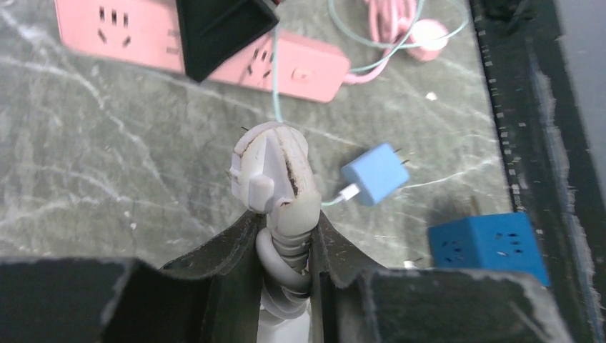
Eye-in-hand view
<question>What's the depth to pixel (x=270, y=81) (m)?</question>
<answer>0.251m.</answer>
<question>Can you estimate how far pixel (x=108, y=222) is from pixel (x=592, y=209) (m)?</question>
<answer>0.485m.</answer>
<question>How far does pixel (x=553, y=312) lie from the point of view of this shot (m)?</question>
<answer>0.031m.</answer>
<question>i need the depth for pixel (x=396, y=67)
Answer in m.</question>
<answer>0.321m.</answer>
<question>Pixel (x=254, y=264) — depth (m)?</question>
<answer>0.103m.</answer>
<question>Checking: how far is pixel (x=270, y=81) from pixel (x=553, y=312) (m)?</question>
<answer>0.243m.</answer>
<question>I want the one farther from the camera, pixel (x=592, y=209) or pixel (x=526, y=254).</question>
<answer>Pixel (x=592, y=209).</answer>
